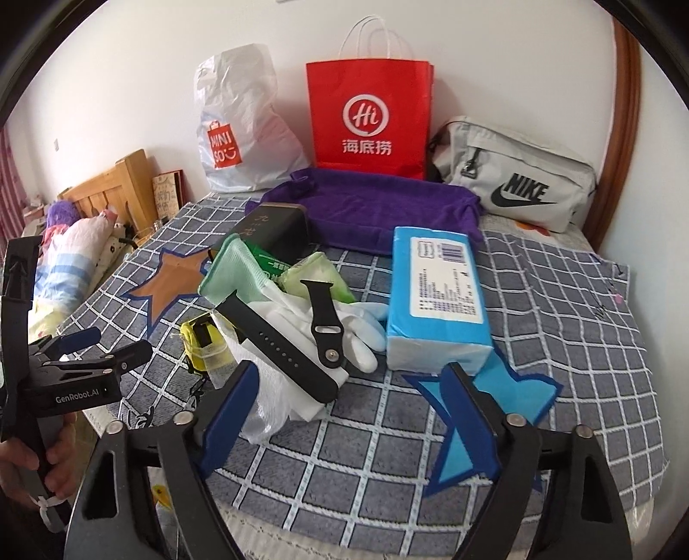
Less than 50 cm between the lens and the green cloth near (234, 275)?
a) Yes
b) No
a
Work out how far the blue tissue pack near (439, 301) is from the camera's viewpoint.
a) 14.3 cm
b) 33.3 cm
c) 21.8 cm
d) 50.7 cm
c
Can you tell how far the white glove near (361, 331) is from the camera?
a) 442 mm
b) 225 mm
b
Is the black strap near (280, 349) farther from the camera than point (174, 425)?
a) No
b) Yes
b
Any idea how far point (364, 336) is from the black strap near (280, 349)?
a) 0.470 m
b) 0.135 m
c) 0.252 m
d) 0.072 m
d
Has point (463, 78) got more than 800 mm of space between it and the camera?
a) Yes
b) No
b
